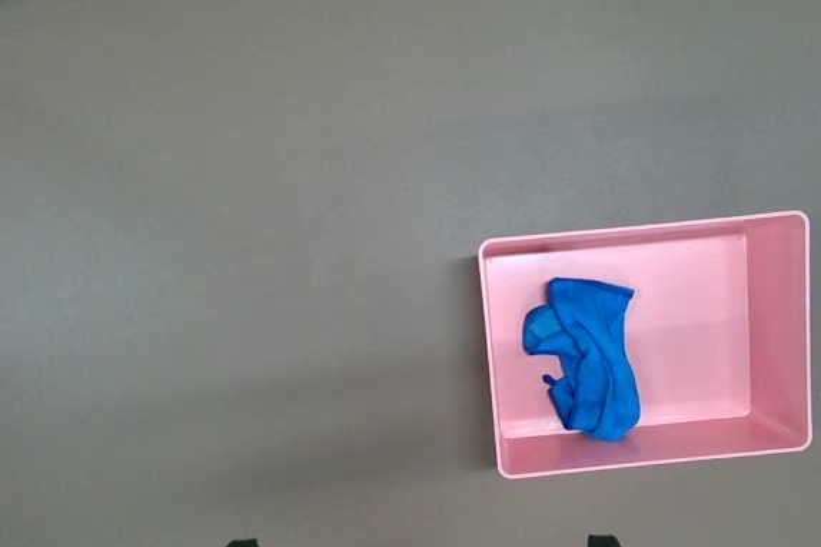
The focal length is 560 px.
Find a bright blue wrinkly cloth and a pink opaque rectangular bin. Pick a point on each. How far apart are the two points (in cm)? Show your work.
Bright blue wrinkly cloth: pixel (577, 328), depth ≈ 60.9 cm
Pink opaque rectangular bin: pixel (720, 308), depth ≈ 63.1 cm
Offset in the image plane ≈ 17.1 cm
Depth offset = 63.1 - 60.9 = 2.2 cm
Total distance = sqrt(offset in the image plane^2 + depth offset^2) = sqrt(17.1^2 + 2.2^2) = 17.2 cm
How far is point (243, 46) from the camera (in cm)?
59.8
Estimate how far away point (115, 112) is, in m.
0.608
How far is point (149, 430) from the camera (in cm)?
65.6
